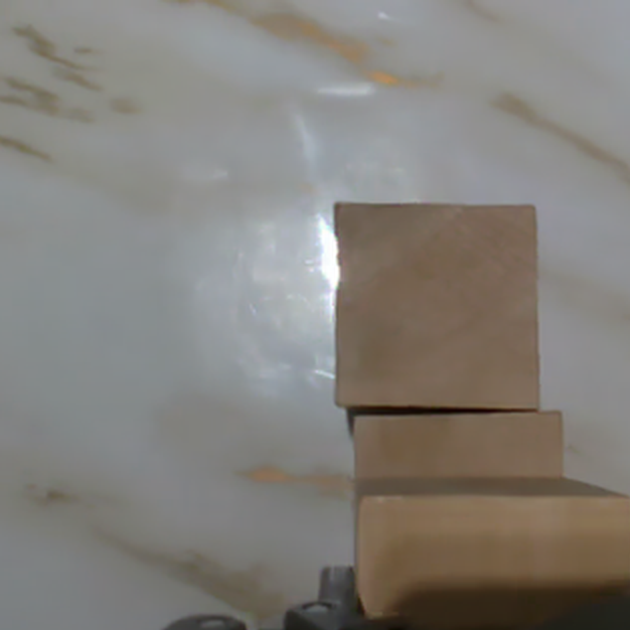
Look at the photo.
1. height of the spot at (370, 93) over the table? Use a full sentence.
Measured up from the table, the spot at (370, 93) is at 0.0 cm.
